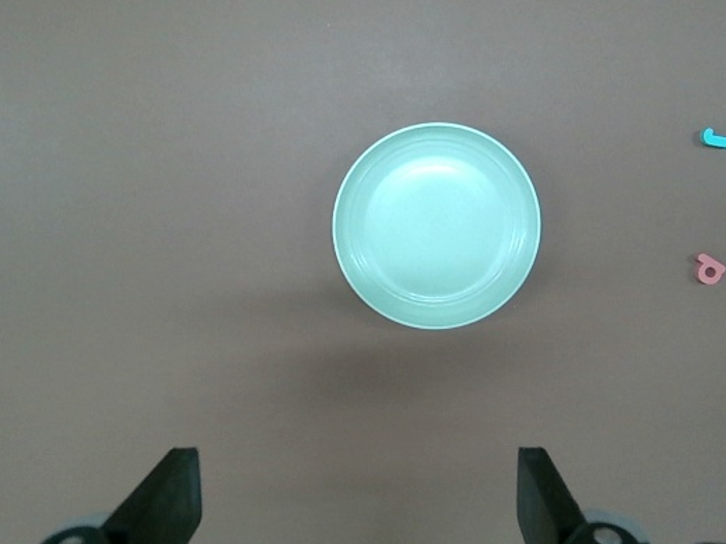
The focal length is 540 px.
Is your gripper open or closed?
Open
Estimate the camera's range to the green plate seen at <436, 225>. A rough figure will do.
Roughly 528mm
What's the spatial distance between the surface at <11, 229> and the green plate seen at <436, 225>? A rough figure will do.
Roughly 426mm
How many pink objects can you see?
One
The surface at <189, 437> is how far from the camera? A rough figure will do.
Roughly 588mm
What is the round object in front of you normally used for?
Serving food
